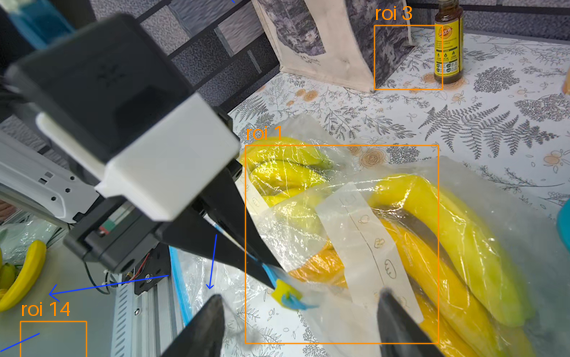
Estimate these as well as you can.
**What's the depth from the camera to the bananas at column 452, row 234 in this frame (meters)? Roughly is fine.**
0.20 metres

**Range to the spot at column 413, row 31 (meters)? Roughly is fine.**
0.55 metres

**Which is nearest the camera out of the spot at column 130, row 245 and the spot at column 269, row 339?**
the spot at column 130, row 245

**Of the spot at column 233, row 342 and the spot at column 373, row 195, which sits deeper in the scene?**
the spot at column 233, row 342

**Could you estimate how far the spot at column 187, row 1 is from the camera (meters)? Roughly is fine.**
0.61 metres

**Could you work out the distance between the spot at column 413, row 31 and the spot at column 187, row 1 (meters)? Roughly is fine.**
0.56 metres

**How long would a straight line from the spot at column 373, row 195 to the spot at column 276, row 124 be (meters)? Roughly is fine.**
0.32 metres

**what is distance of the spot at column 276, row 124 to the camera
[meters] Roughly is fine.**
0.53 metres

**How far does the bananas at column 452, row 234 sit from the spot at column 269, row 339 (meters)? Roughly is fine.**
0.24 metres

